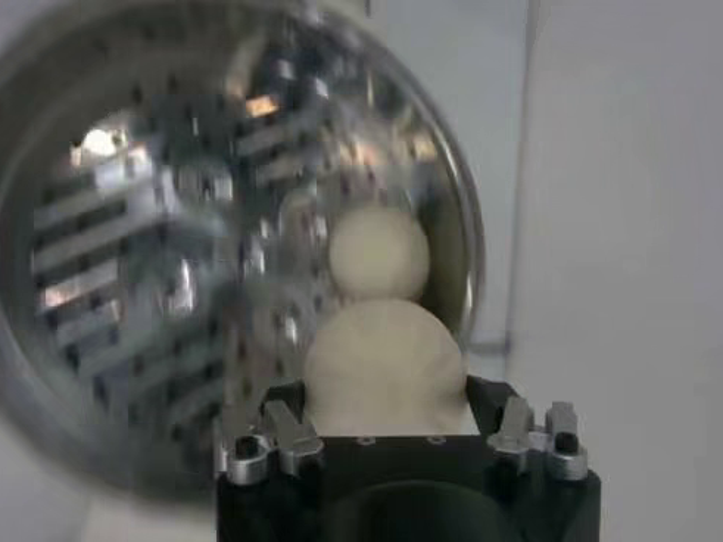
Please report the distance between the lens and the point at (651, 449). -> It's roughly 16.5 in from the lens.
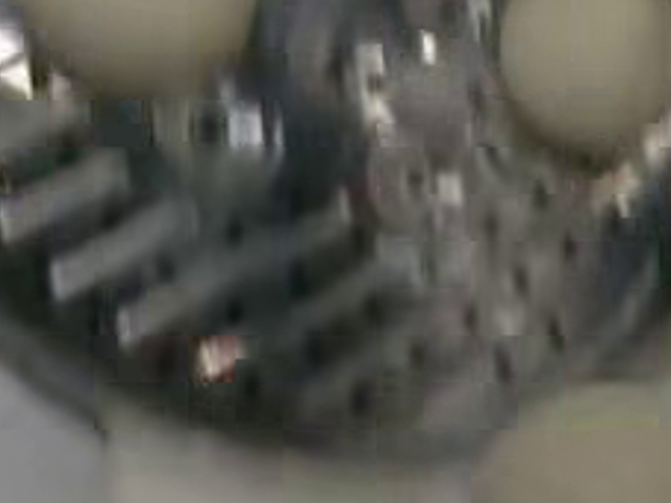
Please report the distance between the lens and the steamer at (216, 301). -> It's roughly 13.3 in from the lens.
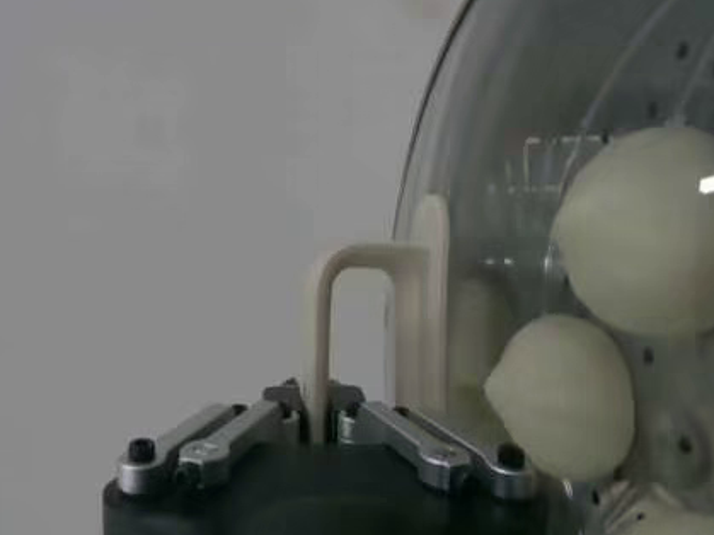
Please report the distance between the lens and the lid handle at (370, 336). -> It's roughly 21.0 in from the lens.
